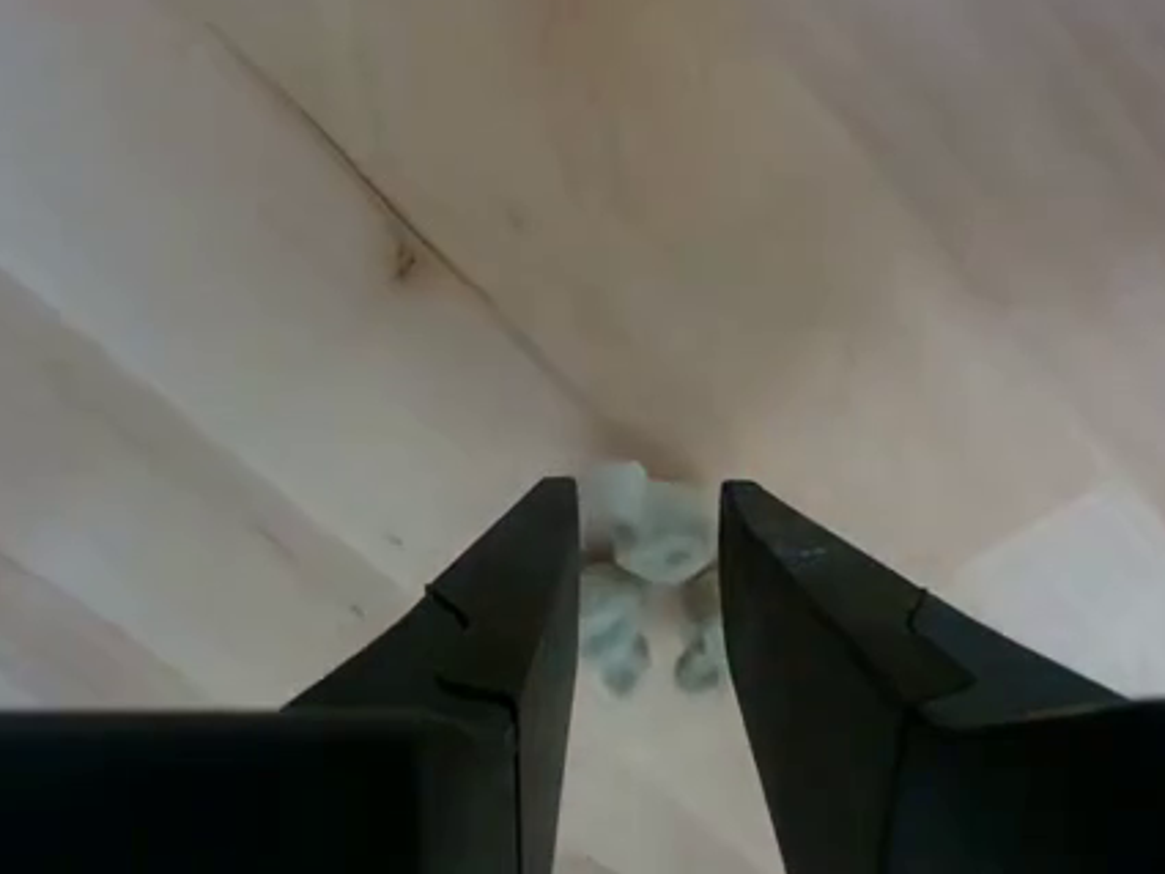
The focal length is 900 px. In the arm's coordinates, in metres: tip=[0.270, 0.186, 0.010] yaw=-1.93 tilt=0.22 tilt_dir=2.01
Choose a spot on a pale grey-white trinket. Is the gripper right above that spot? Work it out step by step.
Pale grey-white trinket: pixel (651, 543)
Going straight down, the gripper lands at: (674, 475)
Gap right in the picture ≈ -0.003 m
Gap up in the picture ≈ -0.010 m
Picture right, in the arm's axes = (cos(yaw), sin(yaw)) = (cos(-1.93), sin(-1.93)) = (-0.352, -0.936)
Picture up, in the arm's axes = (-sin(yaw), cos(yaw)) = (0.936, -0.352)
Move = gap right × picture right + gap up × picture up = -0.003 × (-0.352, -0.936) + (-0.010) × (0.936, -0.352) = (-0.008, 0.006) m
Goal = tip + move = (0.270, 0.186) + (-0.008, 0.006) = (0.262, 0.192) m
Length of the move = √((-0.008)² + 0.006²) = 0.010 m
Lined up (within 0.02 m)? 0.010 < 0.02, so yes
